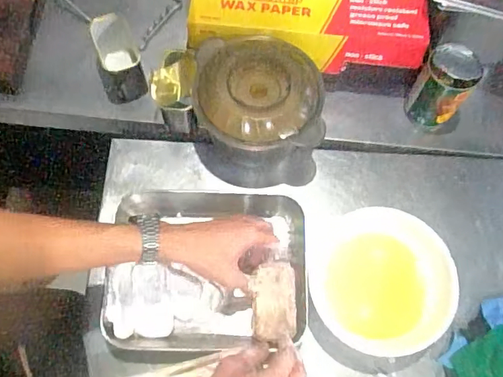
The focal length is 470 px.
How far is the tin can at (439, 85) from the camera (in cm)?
69.0
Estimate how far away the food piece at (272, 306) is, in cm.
59.5
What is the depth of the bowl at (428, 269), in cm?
59.8
